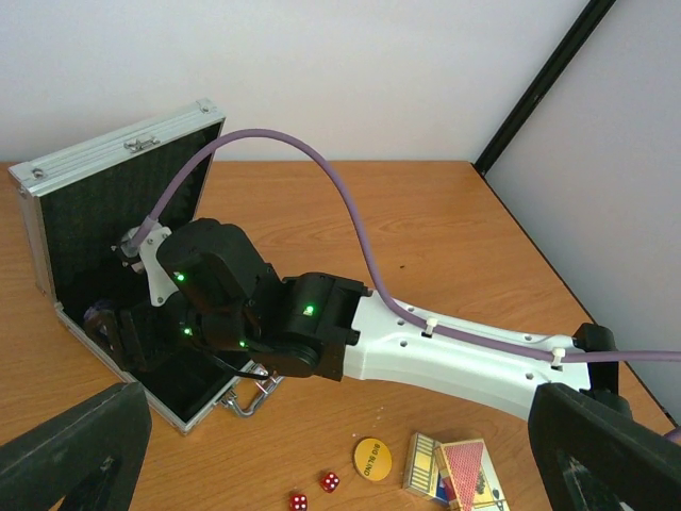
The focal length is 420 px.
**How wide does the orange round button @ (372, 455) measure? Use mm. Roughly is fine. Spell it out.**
forty-five millimetres

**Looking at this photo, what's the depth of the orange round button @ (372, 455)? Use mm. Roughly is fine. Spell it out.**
four hundred ninety-seven millimetres

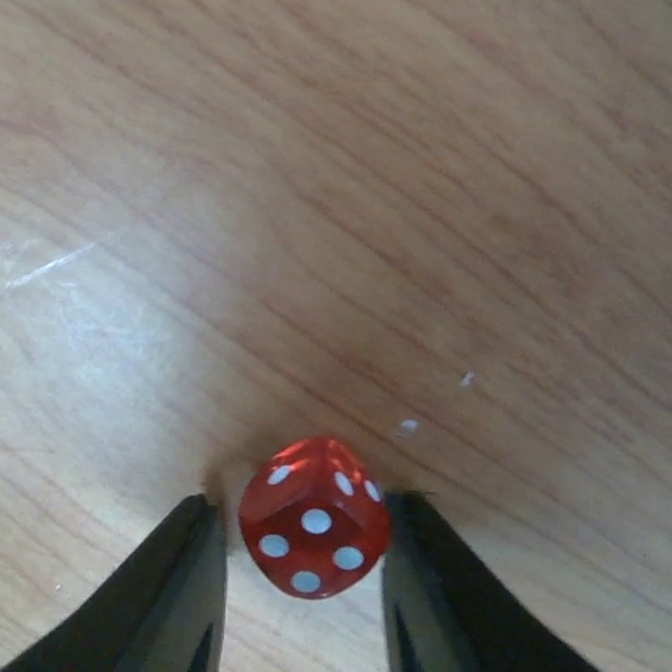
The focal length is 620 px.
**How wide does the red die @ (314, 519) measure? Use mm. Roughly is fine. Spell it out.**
nineteen millimetres

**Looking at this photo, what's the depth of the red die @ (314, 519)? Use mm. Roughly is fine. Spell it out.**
eighty millimetres

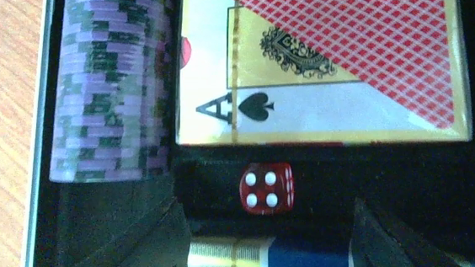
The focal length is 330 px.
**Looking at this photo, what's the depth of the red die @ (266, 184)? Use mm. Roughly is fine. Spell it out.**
one hundred nine millimetres

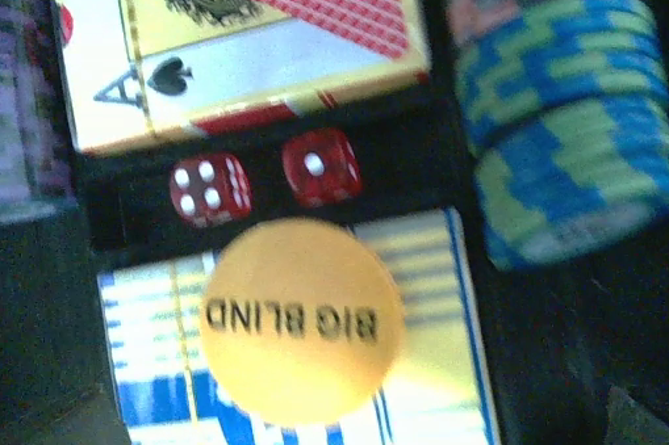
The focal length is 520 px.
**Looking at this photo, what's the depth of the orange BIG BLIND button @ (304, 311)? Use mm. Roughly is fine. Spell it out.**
one hundred fifteen millimetres

